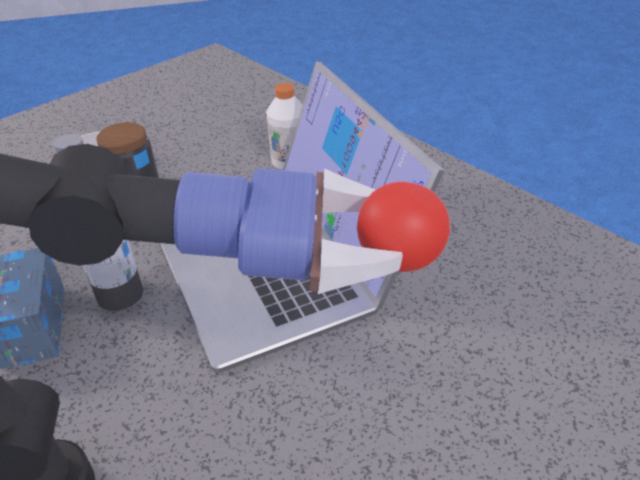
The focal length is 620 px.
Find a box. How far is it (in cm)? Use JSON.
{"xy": [29, 308], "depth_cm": 69.1}
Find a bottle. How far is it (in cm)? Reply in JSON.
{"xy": [282, 122], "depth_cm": 96.3}
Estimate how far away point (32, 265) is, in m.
0.75
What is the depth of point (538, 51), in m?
3.09
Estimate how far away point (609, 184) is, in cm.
220.5
